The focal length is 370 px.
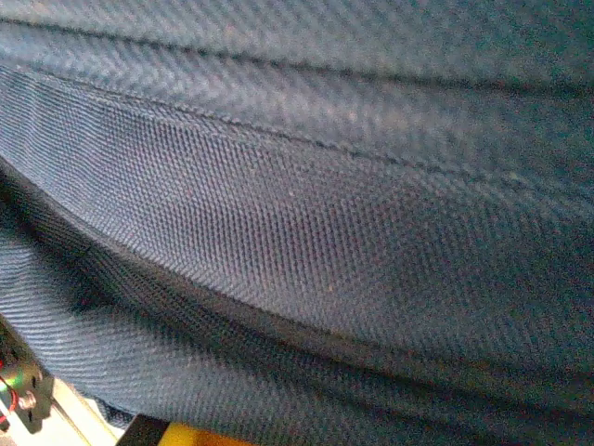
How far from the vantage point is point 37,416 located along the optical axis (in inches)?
11.49

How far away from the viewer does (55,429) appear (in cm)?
28.6

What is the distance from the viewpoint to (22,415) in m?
0.301

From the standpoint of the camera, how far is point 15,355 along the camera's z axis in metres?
0.298

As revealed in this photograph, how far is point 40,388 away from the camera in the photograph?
284mm

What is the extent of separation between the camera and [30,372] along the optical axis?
0.286 m
